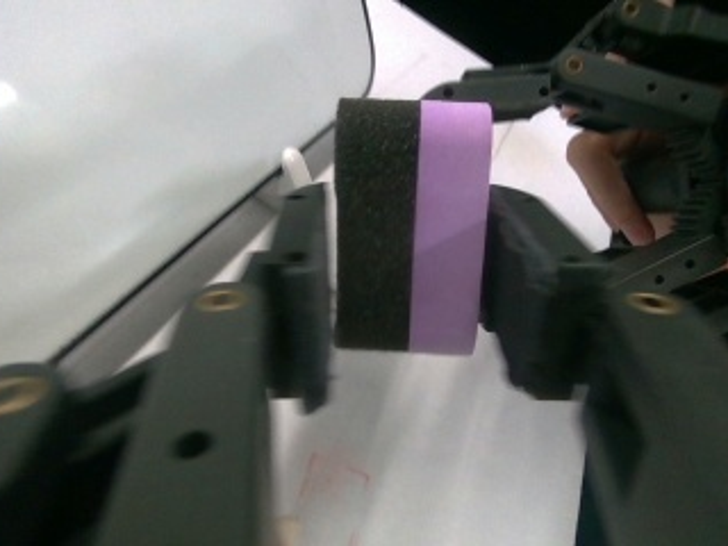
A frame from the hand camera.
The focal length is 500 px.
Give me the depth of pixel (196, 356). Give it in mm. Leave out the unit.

65

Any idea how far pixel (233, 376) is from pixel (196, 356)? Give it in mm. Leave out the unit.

7

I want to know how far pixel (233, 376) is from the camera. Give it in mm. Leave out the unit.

61

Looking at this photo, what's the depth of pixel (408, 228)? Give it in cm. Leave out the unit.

10.1

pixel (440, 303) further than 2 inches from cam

Yes.

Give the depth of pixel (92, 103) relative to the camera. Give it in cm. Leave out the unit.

14.5

